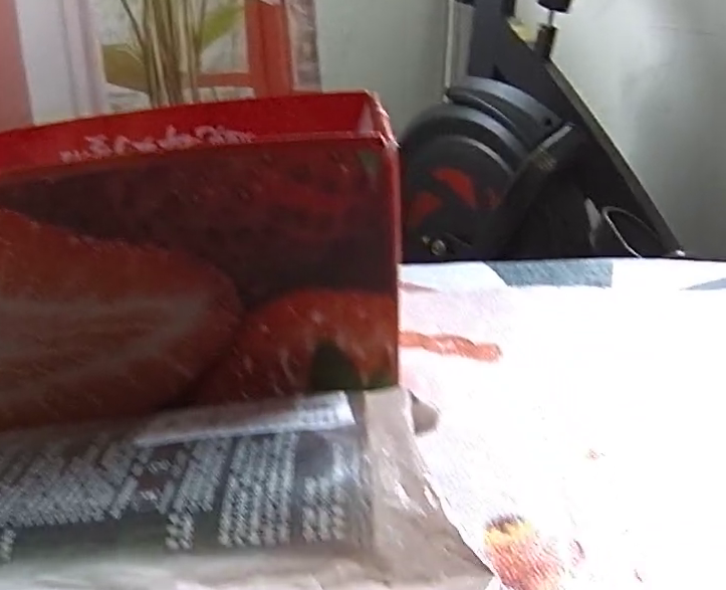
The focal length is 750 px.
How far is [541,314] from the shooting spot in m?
0.454

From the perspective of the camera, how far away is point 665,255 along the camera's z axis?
772 millimetres

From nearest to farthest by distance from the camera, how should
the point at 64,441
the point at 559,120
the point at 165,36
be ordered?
the point at 64,441 < the point at 165,36 < the point at 559,120

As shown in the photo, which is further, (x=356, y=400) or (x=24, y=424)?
(x=24, y=424)

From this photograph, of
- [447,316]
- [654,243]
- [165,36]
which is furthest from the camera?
[165,36]

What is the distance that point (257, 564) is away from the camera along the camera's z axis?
171 millimetres

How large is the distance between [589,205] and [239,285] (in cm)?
83.7

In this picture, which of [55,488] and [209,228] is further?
[209,228]

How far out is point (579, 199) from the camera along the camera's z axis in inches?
40.66

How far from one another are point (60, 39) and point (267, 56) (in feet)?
0.883

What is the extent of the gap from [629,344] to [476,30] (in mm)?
807

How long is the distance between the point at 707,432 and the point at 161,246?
0.252 meters

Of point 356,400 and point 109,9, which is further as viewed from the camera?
point 109,9

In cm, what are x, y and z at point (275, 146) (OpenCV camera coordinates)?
(-3.0, -5.4, 26.6)

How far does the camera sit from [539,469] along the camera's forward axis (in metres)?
0.295

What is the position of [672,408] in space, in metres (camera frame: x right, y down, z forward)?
(0.152, 0.048, 0.342)

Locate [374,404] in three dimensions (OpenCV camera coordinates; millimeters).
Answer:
(4, 37, 254)

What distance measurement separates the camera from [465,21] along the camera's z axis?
4.720ft

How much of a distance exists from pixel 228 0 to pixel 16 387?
2.428 ft

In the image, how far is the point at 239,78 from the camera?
94.5 centimetres

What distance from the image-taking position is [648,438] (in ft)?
1.037

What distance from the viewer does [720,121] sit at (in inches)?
42.12

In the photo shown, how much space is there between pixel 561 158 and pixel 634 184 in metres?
0.107
